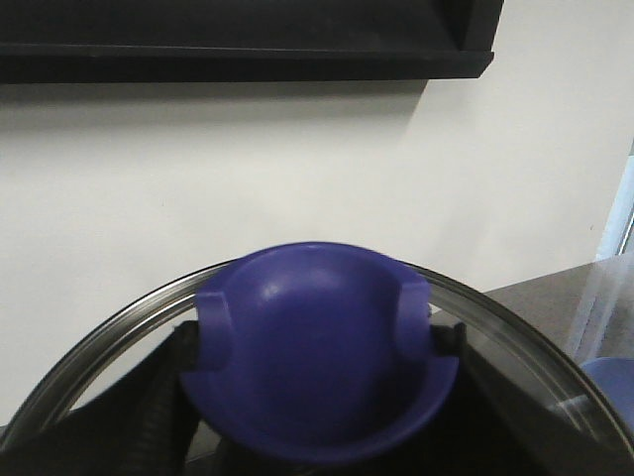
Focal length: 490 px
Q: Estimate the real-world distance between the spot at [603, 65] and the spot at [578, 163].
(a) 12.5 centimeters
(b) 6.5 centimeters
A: a
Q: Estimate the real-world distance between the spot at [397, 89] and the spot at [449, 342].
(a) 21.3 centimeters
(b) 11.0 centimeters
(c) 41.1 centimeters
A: c
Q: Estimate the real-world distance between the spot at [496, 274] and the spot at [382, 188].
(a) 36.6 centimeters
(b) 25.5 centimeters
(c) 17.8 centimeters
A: b
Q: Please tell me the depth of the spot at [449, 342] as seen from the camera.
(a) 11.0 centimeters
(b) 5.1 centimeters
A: a
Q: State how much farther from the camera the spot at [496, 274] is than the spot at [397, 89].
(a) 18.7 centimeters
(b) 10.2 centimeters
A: a
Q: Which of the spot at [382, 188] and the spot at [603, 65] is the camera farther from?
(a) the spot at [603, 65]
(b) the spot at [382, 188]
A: a
